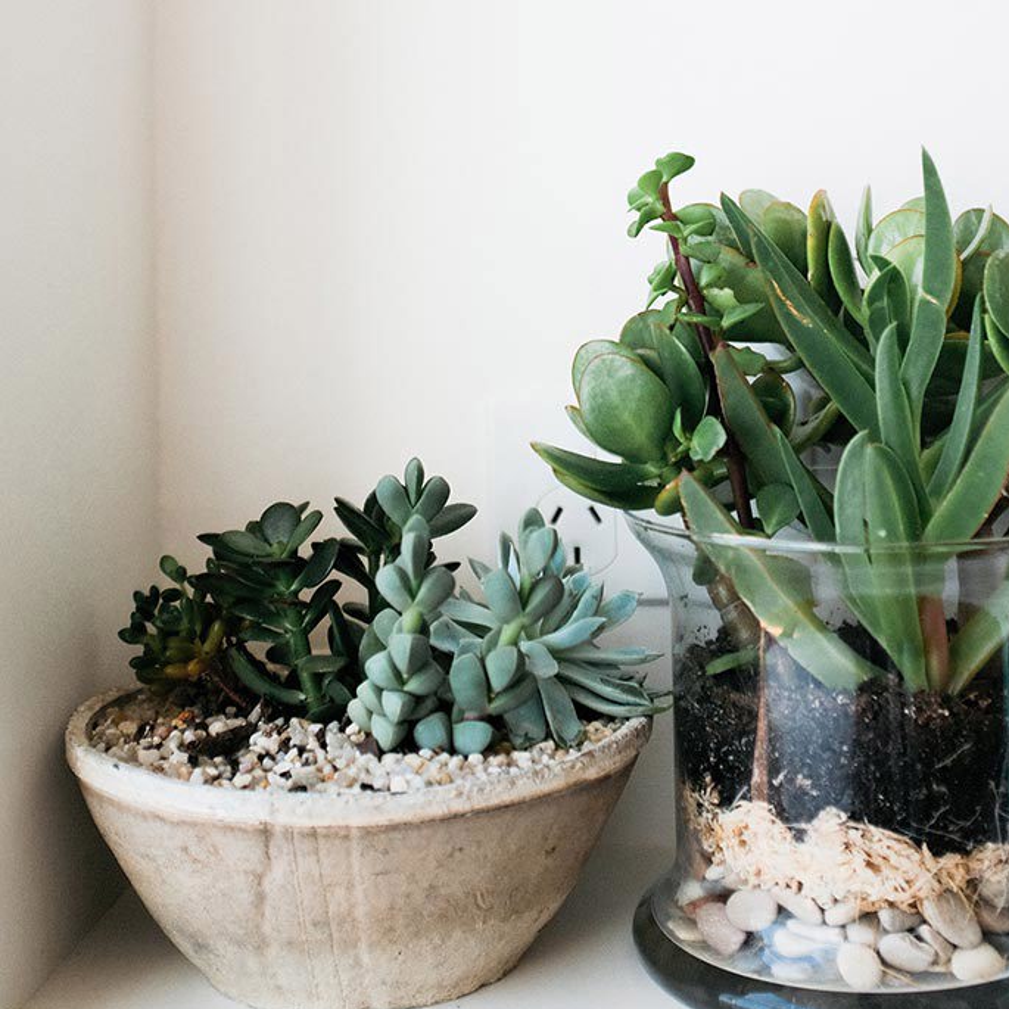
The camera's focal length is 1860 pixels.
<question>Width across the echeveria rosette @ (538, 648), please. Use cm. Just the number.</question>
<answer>7.7</answer>
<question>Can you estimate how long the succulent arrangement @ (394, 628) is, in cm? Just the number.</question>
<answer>17.7</answer>
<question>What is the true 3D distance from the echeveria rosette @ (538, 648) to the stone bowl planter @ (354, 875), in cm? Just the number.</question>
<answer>9.4</answer>
